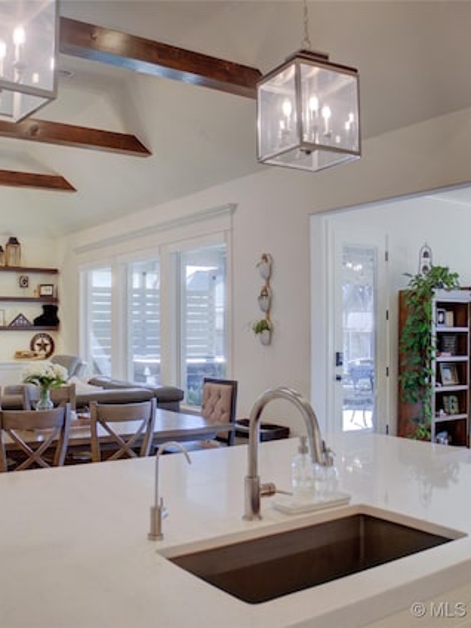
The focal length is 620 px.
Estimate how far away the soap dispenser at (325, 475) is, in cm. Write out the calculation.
Edge pixels: (325, 447), (329, 496)
True span ~ 13.2 cm
Span in the image = sqrt((329 - 325)**2 + (496 - 447)**2) = 49 px
Depth = focal length * true span / span in the image = 620 * 13.2 / 49 = 167.0 cm
